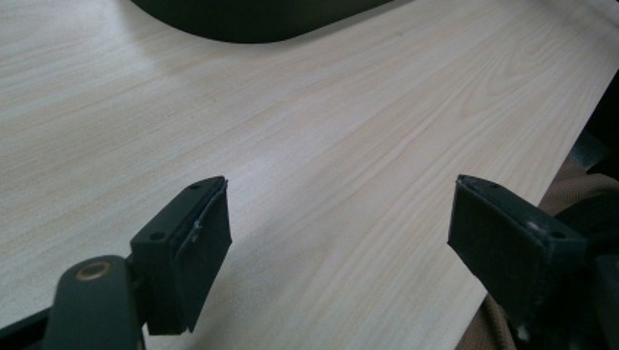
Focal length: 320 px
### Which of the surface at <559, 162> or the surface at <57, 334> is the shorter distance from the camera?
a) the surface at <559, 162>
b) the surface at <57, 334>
b

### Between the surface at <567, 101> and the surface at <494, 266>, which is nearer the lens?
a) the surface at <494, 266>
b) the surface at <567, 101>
a

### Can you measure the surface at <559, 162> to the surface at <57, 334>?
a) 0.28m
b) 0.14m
a

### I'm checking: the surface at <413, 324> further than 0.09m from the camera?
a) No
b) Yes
b

